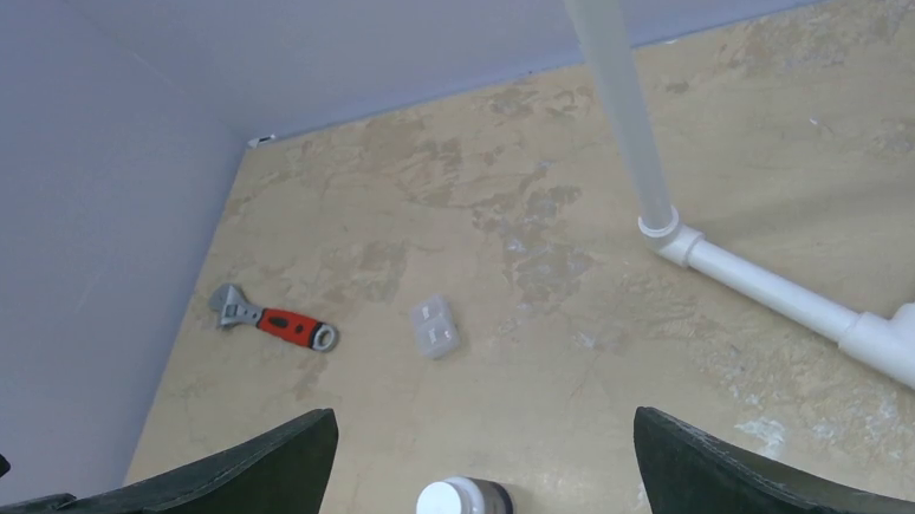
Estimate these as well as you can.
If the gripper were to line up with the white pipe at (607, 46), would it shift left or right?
Right, I think.
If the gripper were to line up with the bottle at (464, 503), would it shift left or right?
Left, I think.
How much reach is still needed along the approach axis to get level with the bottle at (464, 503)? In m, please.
0.084 meters more.
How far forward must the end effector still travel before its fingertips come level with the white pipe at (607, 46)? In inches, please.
7.8 inches from the fingertips.
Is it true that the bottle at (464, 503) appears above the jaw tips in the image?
No.
